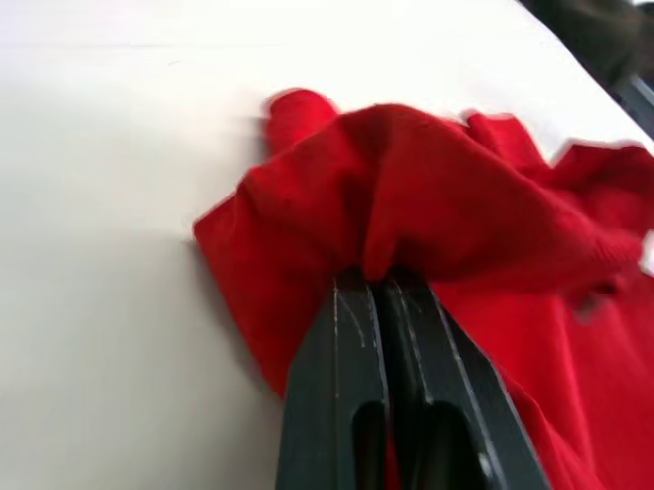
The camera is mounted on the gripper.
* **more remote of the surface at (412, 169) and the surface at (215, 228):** the surface at (215, 228)
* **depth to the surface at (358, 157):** 9.0 centimeters
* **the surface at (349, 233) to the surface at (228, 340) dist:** 4.4 centimeters
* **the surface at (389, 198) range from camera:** 8.0 centimeters
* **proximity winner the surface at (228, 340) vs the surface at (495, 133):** the surface at (228, 340)
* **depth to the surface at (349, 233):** 9.0 centimeters
